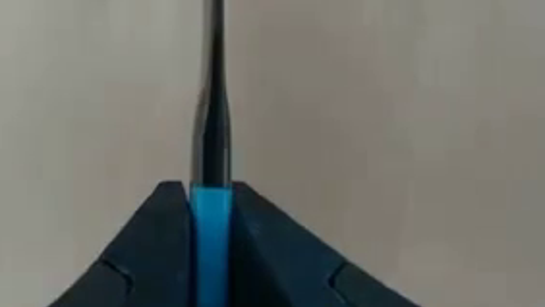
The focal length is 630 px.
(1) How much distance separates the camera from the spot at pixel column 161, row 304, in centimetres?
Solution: 6.5 cm
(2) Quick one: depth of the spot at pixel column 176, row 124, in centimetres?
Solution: 13.3 cm
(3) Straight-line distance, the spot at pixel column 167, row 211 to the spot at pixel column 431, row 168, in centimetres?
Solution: 6.5 cm
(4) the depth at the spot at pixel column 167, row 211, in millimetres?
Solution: 91 mm
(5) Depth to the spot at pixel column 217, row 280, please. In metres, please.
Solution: 0.091 m
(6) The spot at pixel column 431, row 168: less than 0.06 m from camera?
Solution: No
